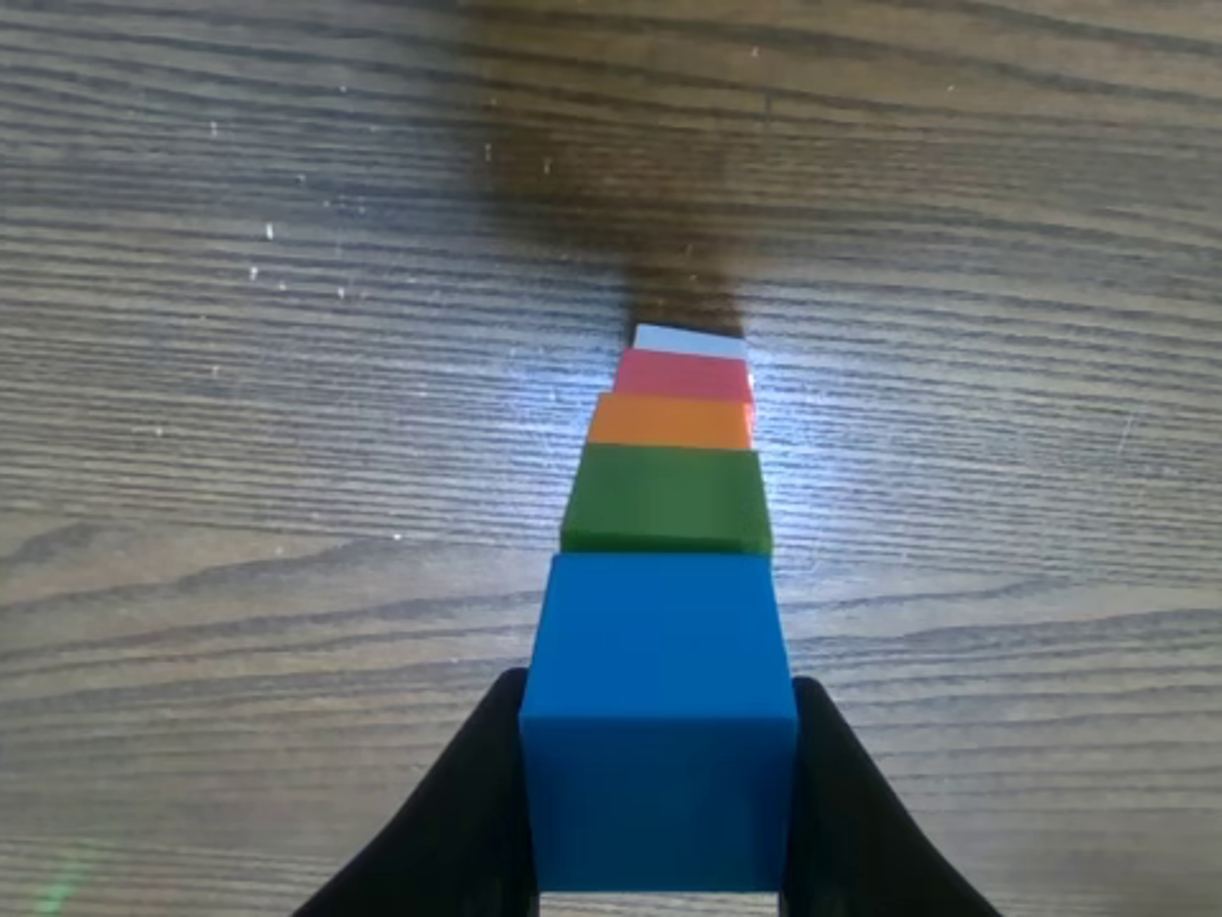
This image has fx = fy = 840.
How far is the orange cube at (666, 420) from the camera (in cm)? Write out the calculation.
Physical span ≈ 2.5 cm
Opposite edges: (595, 418), (750, 424)
Apparent span = sqrt((750 - 595)^2 + (424 - 418)^2) = 155 px
Distance from the camera = focal length * physical span / apparent span = 840 * 2.5 / 155 = 13.5 cm
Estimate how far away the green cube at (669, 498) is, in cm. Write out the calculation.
Physical span ≈ 2.5 cm
Opposite edges: (572, 497), (765, 500)
Apparent span = sqrt((765 - 572)^2 + (500 - 497)^2) = 193 px
Distance from the camera = focal length * physical span / apparent span = 840 * 2.5 / 193 = 10.9 cm
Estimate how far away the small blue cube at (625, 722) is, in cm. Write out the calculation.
Physical span ≈ 2.5 cm
Opposite edges: (520, 722), (795, 722)
Apparent span = 795 - 520 = 275 px
Distance from the camera = focal length * physical span / apparent span = 840 * 2.5 / 275 = 7.6 cm
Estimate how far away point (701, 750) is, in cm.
7.7
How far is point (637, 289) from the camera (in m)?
0.193
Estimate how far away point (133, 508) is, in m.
0.222
